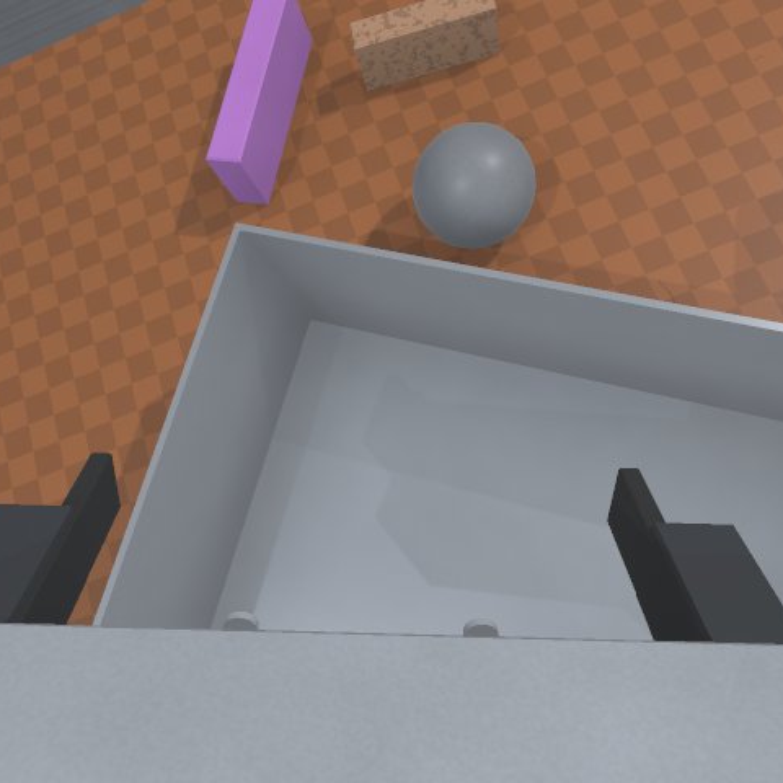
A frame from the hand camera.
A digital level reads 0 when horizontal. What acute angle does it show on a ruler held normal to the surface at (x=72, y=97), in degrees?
approx. 90 degrees

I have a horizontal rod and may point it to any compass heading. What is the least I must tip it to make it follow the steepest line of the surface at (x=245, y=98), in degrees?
approx. 1 degree

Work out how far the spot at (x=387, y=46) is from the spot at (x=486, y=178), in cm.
approx. 8.2 centimetres

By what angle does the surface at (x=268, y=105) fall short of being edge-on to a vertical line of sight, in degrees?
approx. 0 degrees

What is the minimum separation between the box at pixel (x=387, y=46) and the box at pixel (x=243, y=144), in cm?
approx. 2.5 centimetres

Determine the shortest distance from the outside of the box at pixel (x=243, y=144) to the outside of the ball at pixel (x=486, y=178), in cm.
approx. 6.3 centimetres

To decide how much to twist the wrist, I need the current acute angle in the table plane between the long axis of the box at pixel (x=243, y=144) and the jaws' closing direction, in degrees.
approx. 79 degrees

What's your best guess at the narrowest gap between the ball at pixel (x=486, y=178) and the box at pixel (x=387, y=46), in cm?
approx. 4.6 centimetres

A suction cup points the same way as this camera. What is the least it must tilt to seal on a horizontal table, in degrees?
approx. 19 degrees

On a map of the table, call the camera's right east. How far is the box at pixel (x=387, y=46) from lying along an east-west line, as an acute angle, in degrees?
approx. 10 degrees

